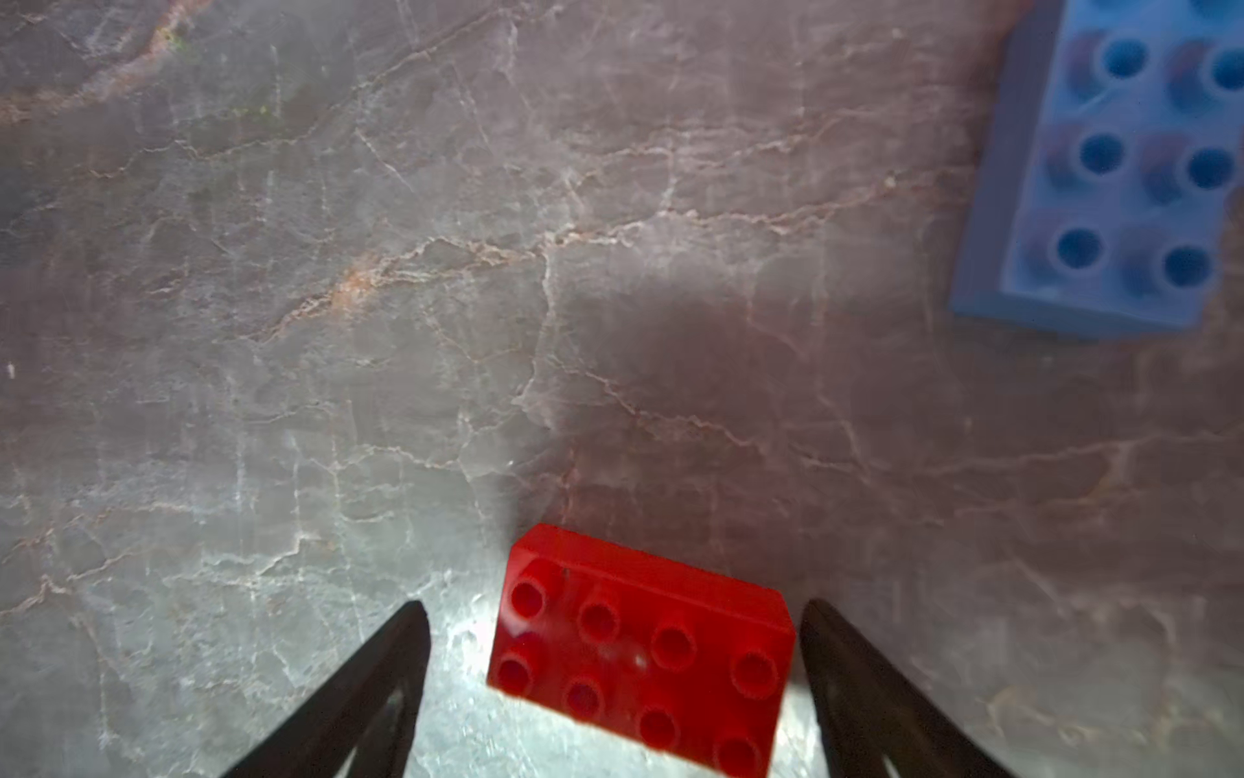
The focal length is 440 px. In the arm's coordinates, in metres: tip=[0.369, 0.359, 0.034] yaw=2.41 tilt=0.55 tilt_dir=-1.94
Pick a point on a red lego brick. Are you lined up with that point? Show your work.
Red lego brick: at (654, 646)
Going straight down, the gripper lands at: (618, 627)
Error right in the image ≈ 0.008 m
Error up in the image ≈ -0.003 m
Image right, in the arm's axes = (cos(yaw), sin(yaw)) = (cos(2.41), sin(2.41)) = (-0.744, 0.668)
Image up, in the arm's axes = (-sin(yaw), cos(yaw)) = (-0.668, -0.744)
Move = error right · image right + error up · image up = 0.008 · (-0.744, 0.668) + (-0.003) · (-0.668, -0.744) = (-0.004, 0.008) m
New position = tip + move = (0.369, 0.359) + (-0.004, 0.008) = (0.365, 0.367) m
Length of the move = √((-0.004)² + 0.008²) = 0.009 m
Lined up (within 0.02 m)? 0.009 < 0.02, so yes
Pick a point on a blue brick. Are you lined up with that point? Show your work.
Blue brick: at (1108, 176)
Going straight down, the gripper lands at: (618, 627)
Error right in the image ≈ 0.089 m
Error up in the image ≈ 0.084 m
Image right, in the arm's axes = (cos(yaw), sin(yaw)) = (cos(2.41), sin(2.41)) = (-0.744, 0.668)
Image up, in the arm's axes = (-sin(yaw), cos(yaw)) = (-0.668, -0.744)
Move = error right · image right + error up · image up = 0.089 · (-0.744, 0.668) + 0.084 · (-0.668, -0.744) = (-0.122, -0.003) m
New position = tip + move = (0.369, 0.359) + (-0.122, -0.003) = (0.247, 0.356) m
Length of the move = √((-0.122)² + (-0.003)²) = 0.122 m
Lined up (within 0.02 m)? 0.122 ≥ 0.02, so no
